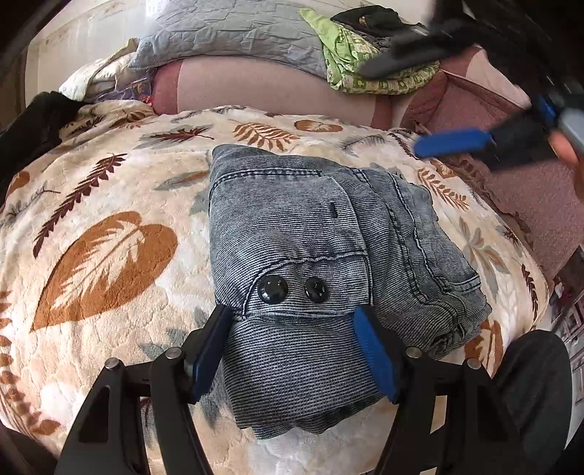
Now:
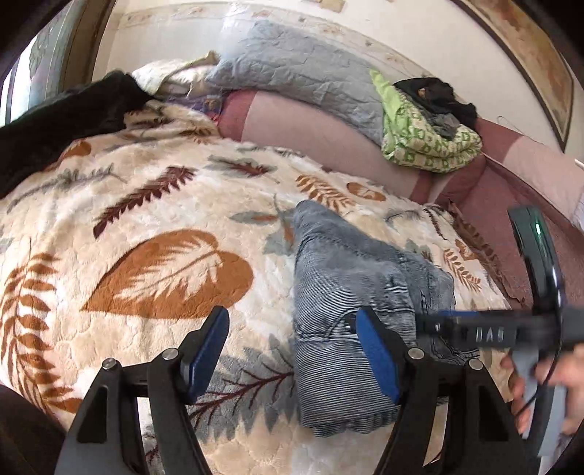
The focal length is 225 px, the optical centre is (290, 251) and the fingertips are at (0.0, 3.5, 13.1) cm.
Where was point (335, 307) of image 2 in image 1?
[247, 269]
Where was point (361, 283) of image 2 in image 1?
[284, 225]
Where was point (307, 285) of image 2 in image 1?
[215, 247]
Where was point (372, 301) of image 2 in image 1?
[303, 247]
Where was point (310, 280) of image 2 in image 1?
[216, 239]
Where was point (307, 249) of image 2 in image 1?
[213, 199]
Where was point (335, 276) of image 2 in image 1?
[246, 223]
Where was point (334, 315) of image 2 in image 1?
[247, 282]
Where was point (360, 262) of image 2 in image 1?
[285, 190]
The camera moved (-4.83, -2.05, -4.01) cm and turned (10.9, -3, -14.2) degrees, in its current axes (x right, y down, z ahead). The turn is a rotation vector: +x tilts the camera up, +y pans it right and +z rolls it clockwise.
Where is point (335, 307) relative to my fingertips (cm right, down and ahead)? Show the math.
Match in image 1: (247, 269)
Lens distortion: small
With the camera's turn undone = (247, 269) rotated by (-10.9, 3, 14.2) degrees = (249, 302)
Disparity in x = 249 - 335 = -86 px
Pixels from centre = 249 - 290 = -41 px
Depth = (focal length * move right - pixels from centre * move ahead) / disparity = (225 * (-4.83) - (-41) * (-4.01)) / (-86) = (-1086.75 - 164.41) / (-86) = -1251.16 / (-86) = 14.5 cm
Right of the camera = (x - centre x) * depth / focal length = (335 - 290) * 14.5 / 225 = 2.9 cm
Down from the camera = (y - centre y) * depth / focal length = (307 - 251) * 14.5 / 225 = 3.6 cm
From the fingertips = (right, down, depth) - fingertips = (2.9, 3.6, 14.5) - (0.0, 3.5, 13.1) = (2.9, 0.1, 1.4) cm
Between the fingers? maybe
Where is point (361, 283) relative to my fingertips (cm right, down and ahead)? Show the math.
Match in image 1: (284, 225)
Lens distortion: small
With the camera's turn undone = (284, 225) rotated by (-10.9, 3, 14.2) degrees = (297, 268)
Disparity in x = 297 - 361 = -64 px
Pixels from centre = 297 - 290 = 7 px
Depth = (focal length * move right - pixels from centre * move ahead) / disparity = (225 * (-4.83) - 7 * (-4.01)) / (-64) = (-1086.75 - (-28.07)) / (-64) = -1058.68 / (-64) = 16.5 cm
Right of the camera: about 5.5 cm
Down from the camera: about 2.5 cm
From the fingertips = (right, down, depth) - fingertips = (5.5, 2.5, 16.5) - (0.0, 3.5, 13.1) = (5.5, -1.0, 3.4) cm
Between the fingers? no
